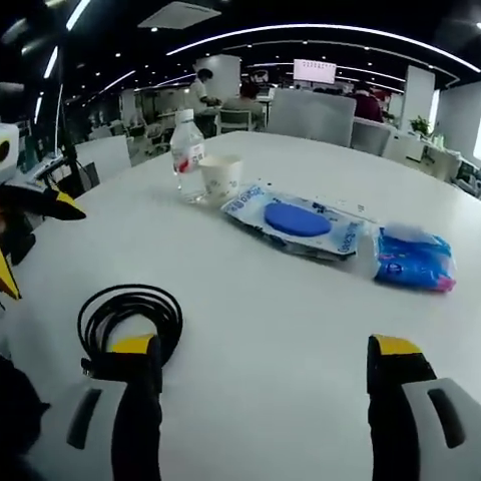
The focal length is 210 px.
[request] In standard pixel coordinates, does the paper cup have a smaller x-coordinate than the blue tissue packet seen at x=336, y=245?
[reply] yes
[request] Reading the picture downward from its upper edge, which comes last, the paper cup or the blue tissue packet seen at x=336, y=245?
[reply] the blue tissue packet
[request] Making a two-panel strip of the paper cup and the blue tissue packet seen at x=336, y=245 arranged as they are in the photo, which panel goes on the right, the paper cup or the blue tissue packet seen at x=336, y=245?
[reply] the blue tissue packet
